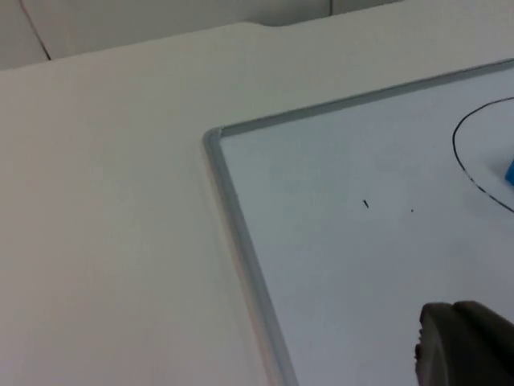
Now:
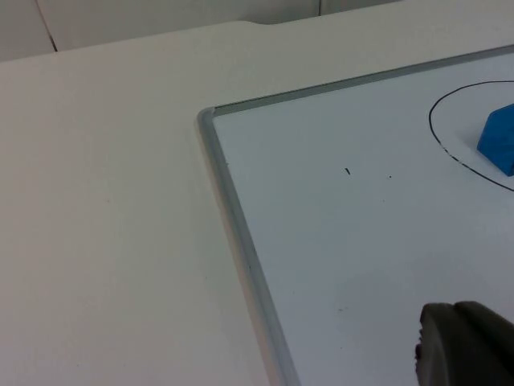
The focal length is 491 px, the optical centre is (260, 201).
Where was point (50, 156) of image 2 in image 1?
[45, 185]
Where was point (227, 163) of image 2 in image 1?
[236, 194]
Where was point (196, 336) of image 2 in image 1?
out of view
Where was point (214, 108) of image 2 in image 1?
[220, 130]
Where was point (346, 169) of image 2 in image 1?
[364, 201]
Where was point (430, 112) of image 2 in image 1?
[454, 133]
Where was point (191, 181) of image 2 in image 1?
[197, 215]
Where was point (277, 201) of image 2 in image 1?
[290, 240]
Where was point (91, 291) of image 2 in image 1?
[93, 347]
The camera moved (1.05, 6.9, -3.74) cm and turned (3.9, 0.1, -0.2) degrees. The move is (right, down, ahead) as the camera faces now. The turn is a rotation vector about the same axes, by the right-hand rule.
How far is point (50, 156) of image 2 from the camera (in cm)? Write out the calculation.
In image 1: (45, 185)
Lens distortion: small
Corrected for the turn = (45, 185) rotated by (-3.9, -0.1, 0.2) degrees = (44, 218)
Parallax in y = 218 - 156 = 62 px
Pixels from centre = 218 - 201 = 17 px
Depth = (focal length * move down - pixels from centre * move ahead) / parallax = (491 * 6.9 - 17 * (-3.74)) / 62 = (3387.9 - (-63.58)) / 62 = 3451.48 / 62 = 55.7 cm
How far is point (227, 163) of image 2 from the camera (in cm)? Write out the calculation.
In image 1: (236, 194)
Lens distortion: small
Corrected for the turn = (236, 194) rotated by (-3.9, -0.1, 0.2) degrees = (235, 227)
Parallax in y = 227 - 163 = 64 px
Pixels from centre = 227 - 201 = 26 px
Depth = (focal length * move down - pixels from centre * move ahead) / parallax = (491 * 6.9 - 26 * (-3.74)) / 64 = (3387.9 - (-97.24)) / 64 = 3485.14 / 64 = 54.5 cm
